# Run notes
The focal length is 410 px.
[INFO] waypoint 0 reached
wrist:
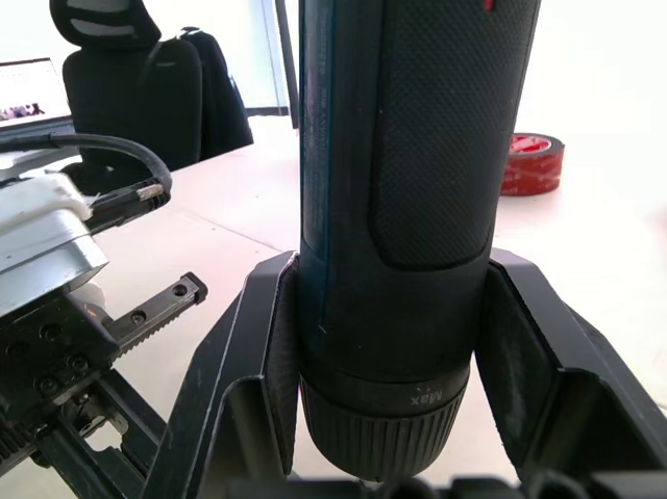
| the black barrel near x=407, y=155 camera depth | 6.0 centimeters |
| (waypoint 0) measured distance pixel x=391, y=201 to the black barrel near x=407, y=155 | 0.7 centimeters |
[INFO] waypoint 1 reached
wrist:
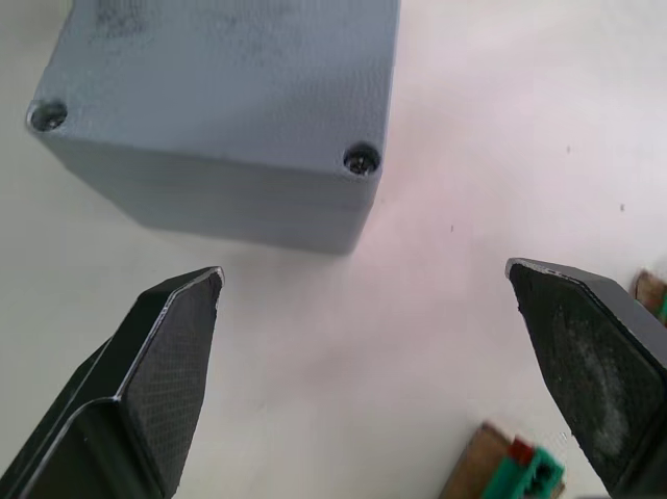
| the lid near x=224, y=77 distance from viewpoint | 8.9 centimeters |
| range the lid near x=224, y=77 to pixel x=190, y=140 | 1.7 centimeters |
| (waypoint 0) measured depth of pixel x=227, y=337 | 6.6 centimeters |
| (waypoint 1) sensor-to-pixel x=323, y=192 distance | 9.5 centimeters |
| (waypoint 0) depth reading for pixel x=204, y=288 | 16.4 centimeters |
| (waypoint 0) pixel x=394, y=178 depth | 6.1 centimeters |
